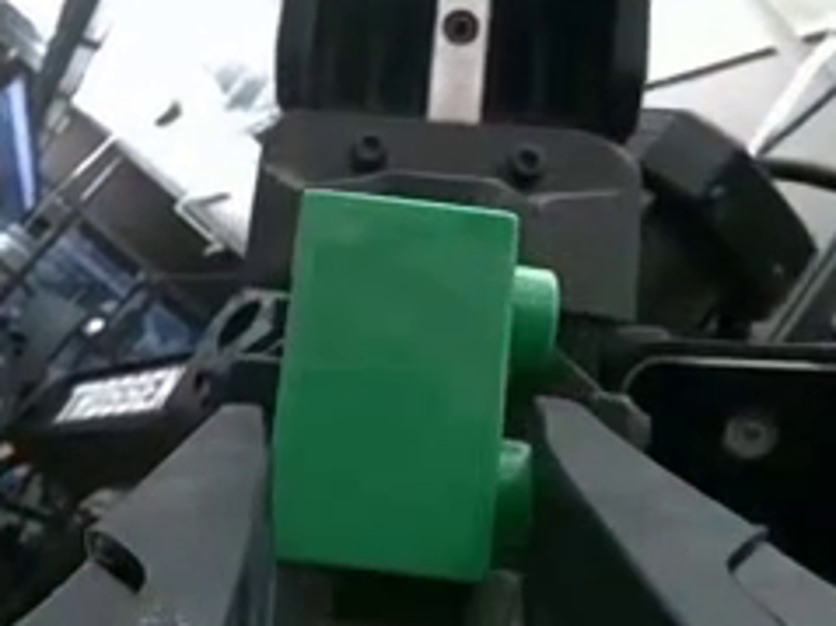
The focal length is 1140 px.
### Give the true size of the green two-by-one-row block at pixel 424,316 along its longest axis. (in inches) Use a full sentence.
From one end to the other, the green two-by-one-row block at pixel 424,316 is roughly 1.2 inches.

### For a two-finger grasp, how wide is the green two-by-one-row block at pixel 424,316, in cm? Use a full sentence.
The green two-by-one-row block at pixel 424,316 has a width of 1.9 centimeters.

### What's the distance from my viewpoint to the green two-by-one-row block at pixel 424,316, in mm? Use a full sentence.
In this image, the depth of the green two-by-one-row block at pixel 424,316 is roughly 95 millimeters.

